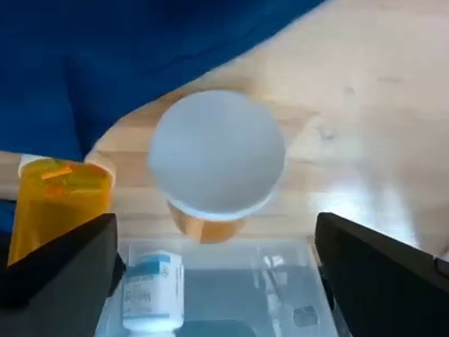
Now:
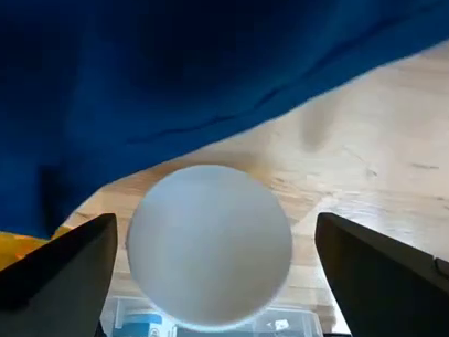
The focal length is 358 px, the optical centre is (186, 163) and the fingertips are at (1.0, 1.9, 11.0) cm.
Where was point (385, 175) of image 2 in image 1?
[360, 92]
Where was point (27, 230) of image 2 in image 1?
[63, 155]
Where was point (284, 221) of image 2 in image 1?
[280, 146]
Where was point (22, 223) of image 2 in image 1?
[60, 150]
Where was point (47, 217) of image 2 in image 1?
[79, 144]
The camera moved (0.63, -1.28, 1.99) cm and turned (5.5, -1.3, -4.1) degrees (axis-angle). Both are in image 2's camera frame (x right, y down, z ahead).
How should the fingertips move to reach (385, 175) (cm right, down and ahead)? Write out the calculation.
In image 1: (360, 92)
Lens distortion: small
With the camera's turn undone = (360, 92) rotated by (-5.5, 1.3, 4.1) degrees = (371, 139)
Shift in y = 139 - 175 = -36 px
Pixels from centre = 139 - 163 = -24 px
Depth = (focal length × move down - pixels from centre × move ahead) / shift = (358 × (-1.28) - (-24) × 1.99) / (-36) = (-458.24 - (-47.76)) / (-36) = -410.48 / (-36) = 11.4 cm
Right of the camera = (x - centre x) × depth / focal length = (385 - 186) × 11.4 / 358 = 6.3 cm
Down from the camera = (y - centre y) × depth / focal length = (175 - 163) × 11.4 / 358 = 0.4 cm
From the fingertips = (right, down, depth) - fingertips = (6.3, 0.4, 11.4) - (1.0, 1.9, 11.0) = (5.3, -1.5, 0.4) cm
Would closing now pinch that exact spot? no
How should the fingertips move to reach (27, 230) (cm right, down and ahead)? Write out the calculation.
In image 1: (63, 155)
Lens distortion: small
With the camera's turn undone = (63, 155) rotated by (-5.5, 1.3, 4.1) degrees = (72, 181)
Shift in y = 181 - 230 = -49 px
Pixels from centre = 181 - 163 = 18 px
Depth = (focal length × move down - pixels from centre × move ahead) / shift = (358 × (-1.28) - 18 × 1.99) / (-49) = (-458.24 - 35.82) / (-49) = -494.06 / (-49) = 10.1 cm
Right of the camera = (x - centre x) × depth / focal length = (27 - 186) × 10.1 / 358 = -4.5 cm
Down from the camera = (y - centre y) × depth / focal length = (230 - 163) × 10.1 / 358 = 1.9 cm
From the fingertips = (right, down, depth) - fingertips = (-4.5, 1.9, 10.1) - (1.0, 1.9, 11.0) = (-5.5, 0.0, -0.9) cm
Would closing now pinch that exact spot? no
